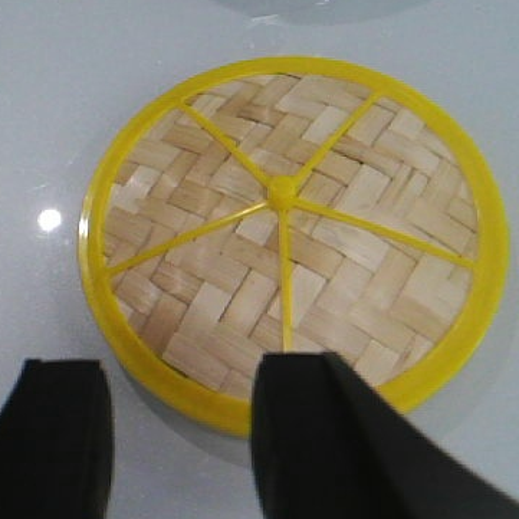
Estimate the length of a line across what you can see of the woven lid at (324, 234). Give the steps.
True span ≈ 21.7 cm
Edge pixels: (82, 273), (501, 207)
Span in the image = √((501 - 82)² + (273 - 207)²) = 424 px
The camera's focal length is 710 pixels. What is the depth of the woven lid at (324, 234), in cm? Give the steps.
Distance = focal length · true span / span in the image = 710 · 21.7 / 424 = 36.3 cm
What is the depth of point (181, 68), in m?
0.45
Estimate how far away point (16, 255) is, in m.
0.40
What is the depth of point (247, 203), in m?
0.36
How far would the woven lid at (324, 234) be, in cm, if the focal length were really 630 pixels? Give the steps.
Distance = focal length · true span / span in the image = 630 · 21.7 / 424 = 32.2 cm
